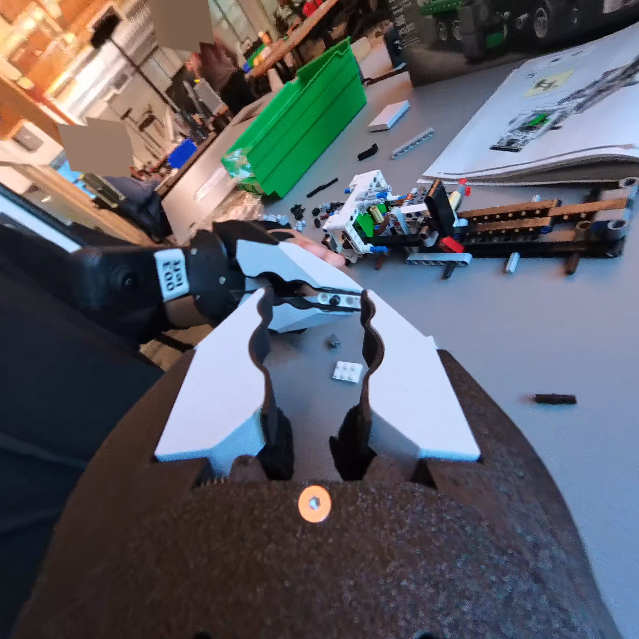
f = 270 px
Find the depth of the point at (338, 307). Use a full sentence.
The estimated depth of the point at (338, 307) from the camera is 6.5 inches.
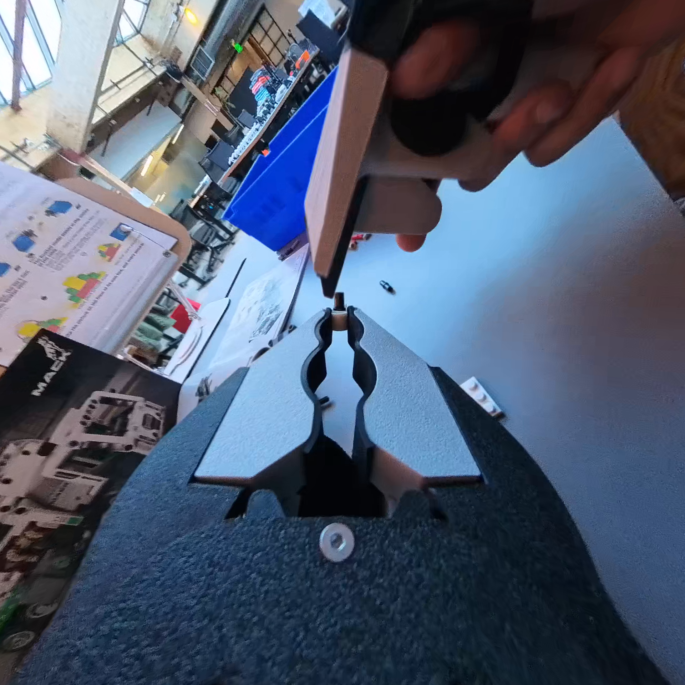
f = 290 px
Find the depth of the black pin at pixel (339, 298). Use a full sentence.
The estimated depth of the black pin at pixel (339, 298) from the camera is 5.6 inches.
